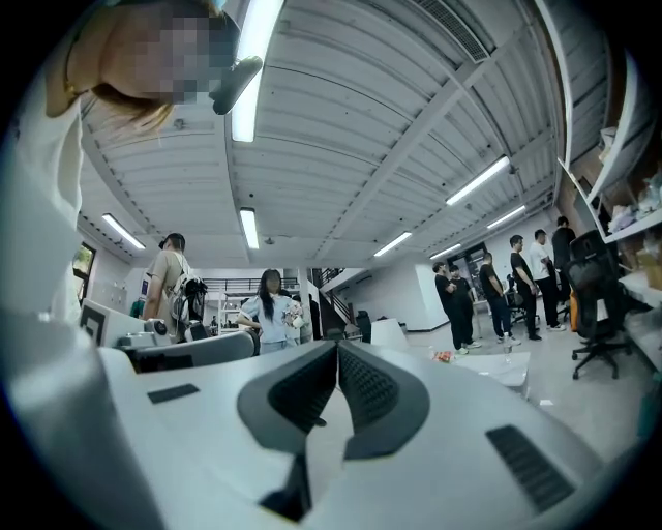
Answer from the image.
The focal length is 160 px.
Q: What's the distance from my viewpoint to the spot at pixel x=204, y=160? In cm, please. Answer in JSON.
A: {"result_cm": 139.3}
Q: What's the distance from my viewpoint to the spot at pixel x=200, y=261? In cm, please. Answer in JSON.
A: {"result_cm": 373.2}
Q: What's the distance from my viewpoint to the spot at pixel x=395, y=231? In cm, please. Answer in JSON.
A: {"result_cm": 392.7}
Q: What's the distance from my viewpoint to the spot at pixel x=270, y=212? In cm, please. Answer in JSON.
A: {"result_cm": 263.5}
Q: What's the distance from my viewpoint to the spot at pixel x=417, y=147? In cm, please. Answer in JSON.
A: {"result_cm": 170.2}
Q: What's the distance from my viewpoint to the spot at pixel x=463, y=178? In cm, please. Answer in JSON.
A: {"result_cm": 220.9}
